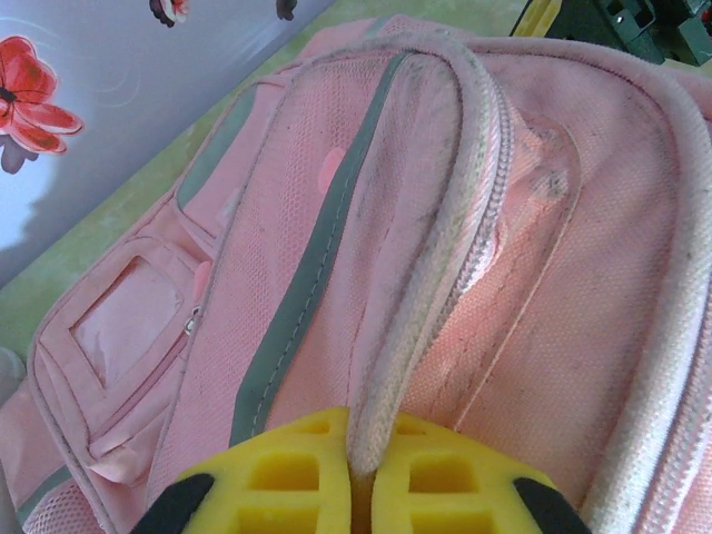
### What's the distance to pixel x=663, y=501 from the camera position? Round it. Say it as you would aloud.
seven centimetres

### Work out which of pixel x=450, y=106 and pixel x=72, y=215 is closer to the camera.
pixel x=450, y=106

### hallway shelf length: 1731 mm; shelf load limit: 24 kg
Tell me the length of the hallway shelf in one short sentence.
The hallway shelf is 1731 mm long.

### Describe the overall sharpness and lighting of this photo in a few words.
Slightly soft and hazy, with bright light

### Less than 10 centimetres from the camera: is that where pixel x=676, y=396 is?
yes

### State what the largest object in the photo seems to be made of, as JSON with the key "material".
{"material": "woven fabric"}

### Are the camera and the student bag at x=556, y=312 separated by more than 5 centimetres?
yes

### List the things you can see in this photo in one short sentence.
There is a pink backpack with grey strips, a yellow gripper, a pale surface with red flowers on it, and some dark objects in the top right corner.

